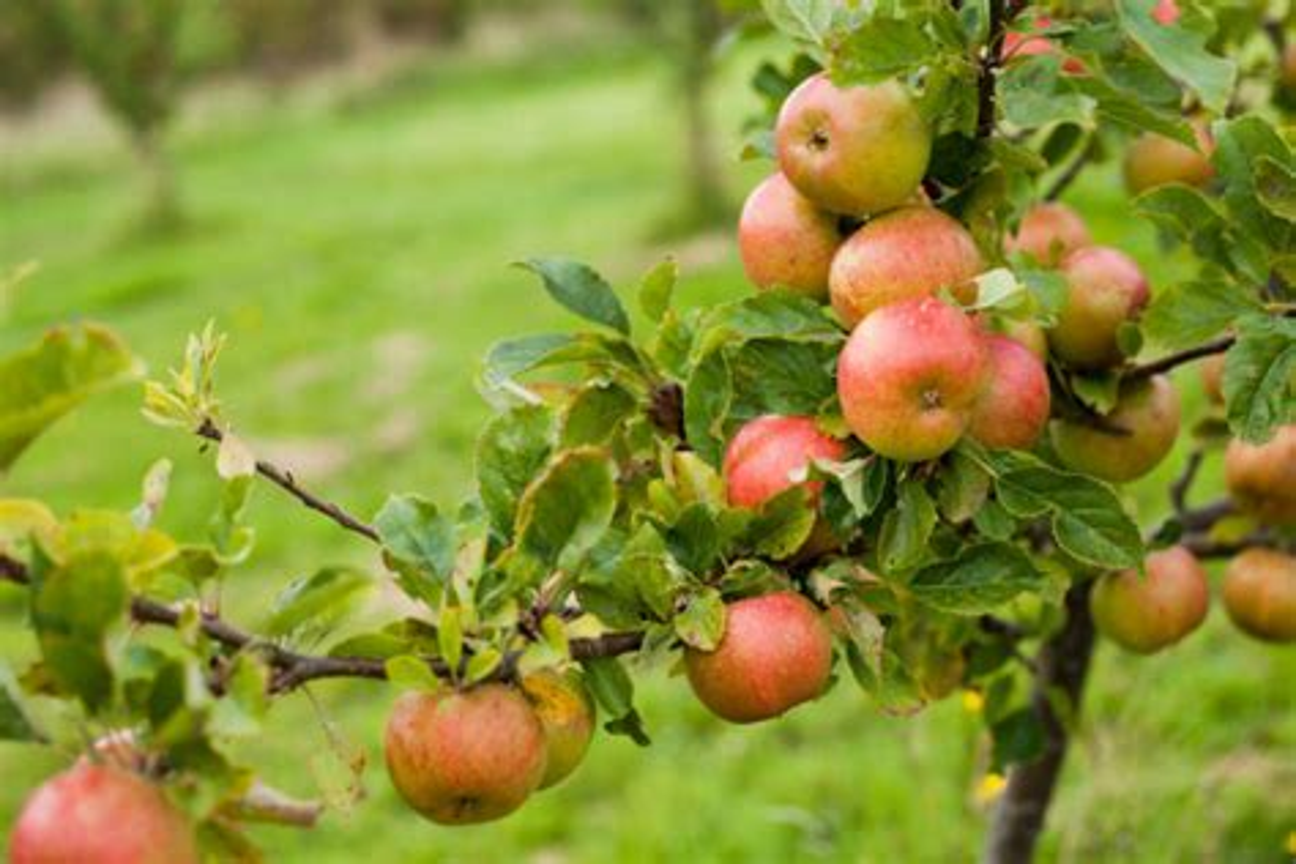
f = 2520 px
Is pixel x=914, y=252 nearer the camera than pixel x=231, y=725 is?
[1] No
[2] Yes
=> 1
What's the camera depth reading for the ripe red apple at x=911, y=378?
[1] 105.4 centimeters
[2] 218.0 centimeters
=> 1
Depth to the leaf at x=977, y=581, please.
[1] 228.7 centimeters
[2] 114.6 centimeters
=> 2
